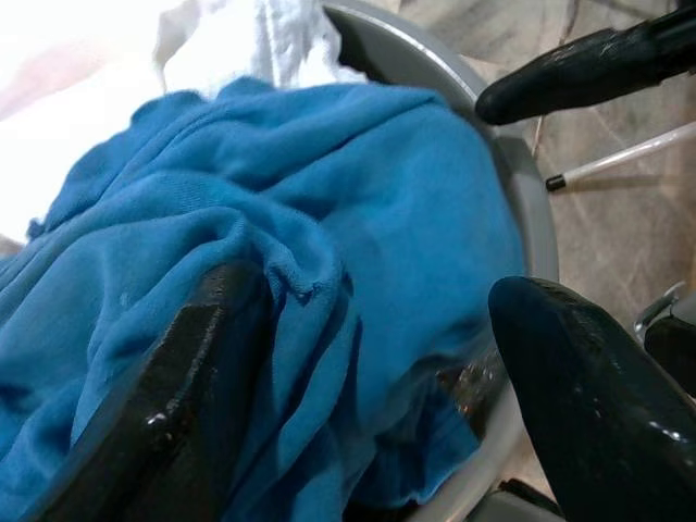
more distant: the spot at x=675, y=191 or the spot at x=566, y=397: the spot at x=675, y=191
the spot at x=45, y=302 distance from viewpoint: 10.4 centimeters
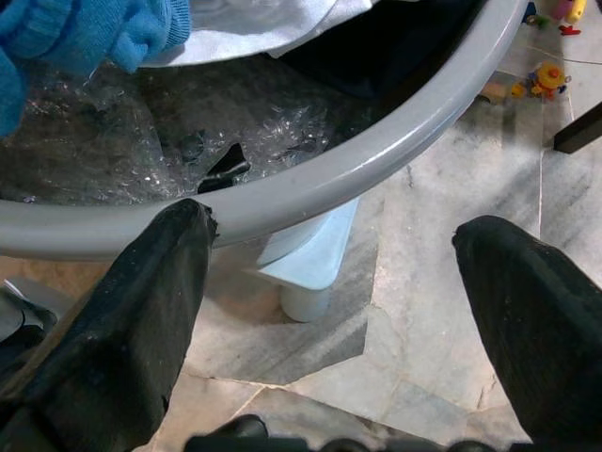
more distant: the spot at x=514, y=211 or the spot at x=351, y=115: the spot at x=514, y=211
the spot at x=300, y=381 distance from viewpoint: 59.8 centimeters
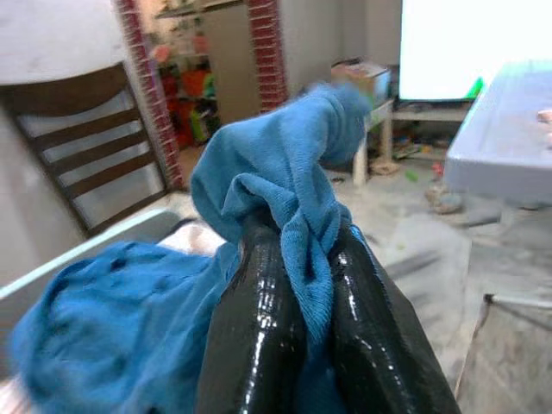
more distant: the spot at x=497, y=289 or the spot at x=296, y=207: the spot at x=497, y=289
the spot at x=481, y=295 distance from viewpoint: 106.1 centimeters
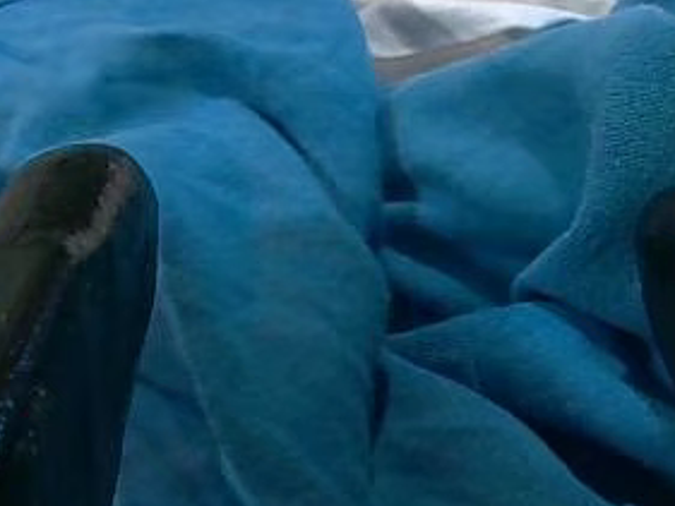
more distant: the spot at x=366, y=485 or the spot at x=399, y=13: the spot at x=399, y=13
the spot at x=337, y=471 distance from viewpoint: 11.2 centimeters
